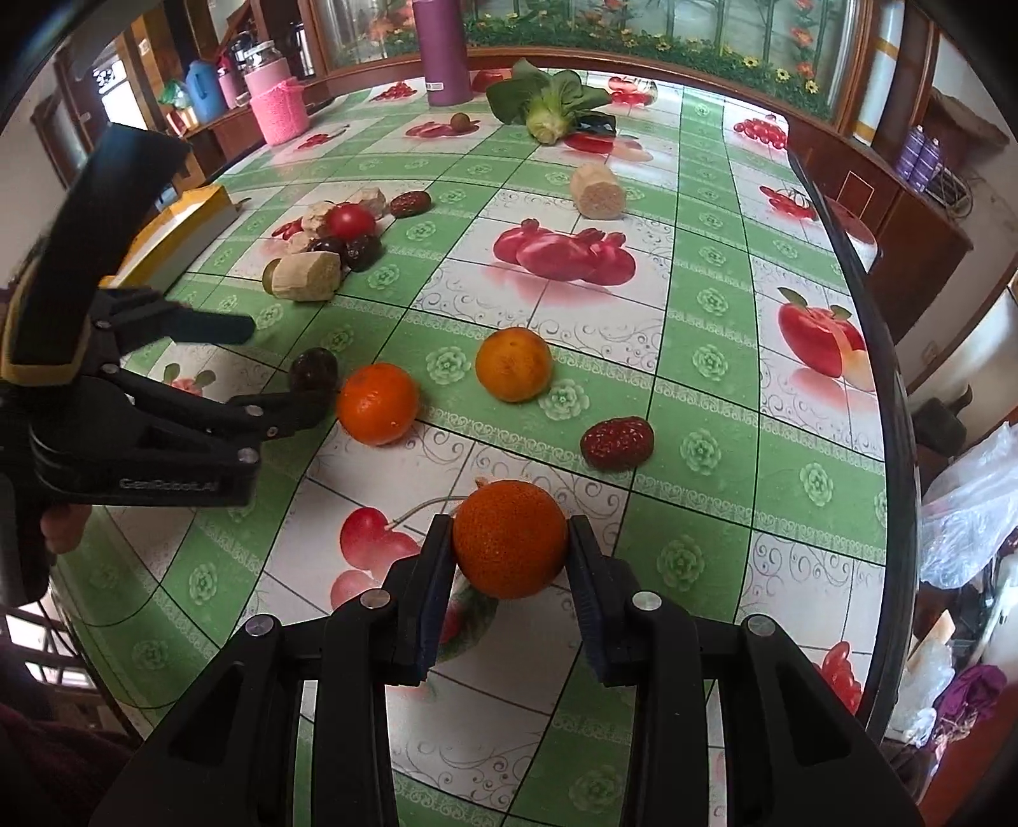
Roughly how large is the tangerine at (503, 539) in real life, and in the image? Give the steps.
Real size ≈ 3.1 cm
Endpoints: (452, 539), (567, 539)
Size in the image = 567 - 452 = 115 px
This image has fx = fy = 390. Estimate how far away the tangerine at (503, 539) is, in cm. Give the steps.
Depth = focal length * real size / size in the image = 390 * 3.1 / 115 = 10.5 cm
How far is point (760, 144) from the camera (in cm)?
32.9
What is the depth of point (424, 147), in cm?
32.0
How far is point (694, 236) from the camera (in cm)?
23.2
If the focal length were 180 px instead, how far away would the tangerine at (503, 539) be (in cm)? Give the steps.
Depth = focal length * real size / size in the image = 180 * 3.1 / 115 = 4.9 cm
